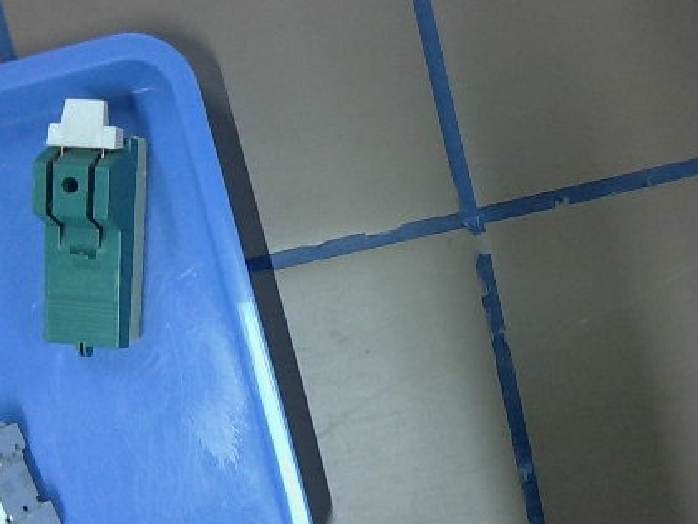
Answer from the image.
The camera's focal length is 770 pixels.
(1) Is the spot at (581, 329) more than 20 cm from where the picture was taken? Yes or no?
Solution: Yes
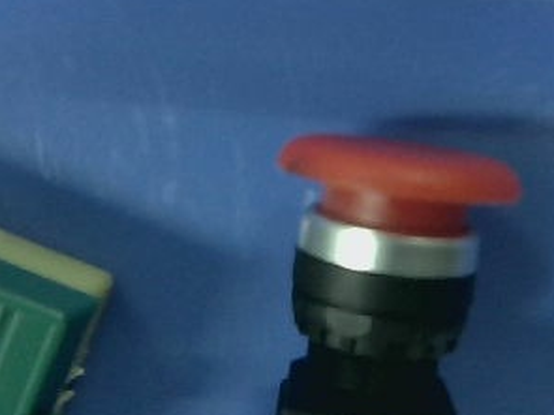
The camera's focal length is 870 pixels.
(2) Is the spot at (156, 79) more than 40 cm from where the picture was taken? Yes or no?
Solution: No
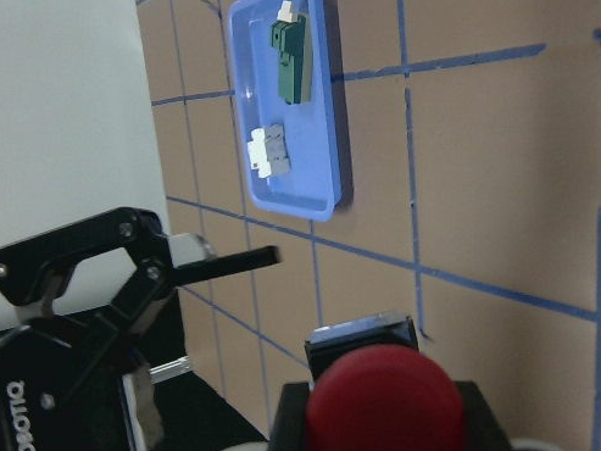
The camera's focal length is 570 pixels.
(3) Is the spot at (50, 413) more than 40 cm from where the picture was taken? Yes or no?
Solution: No
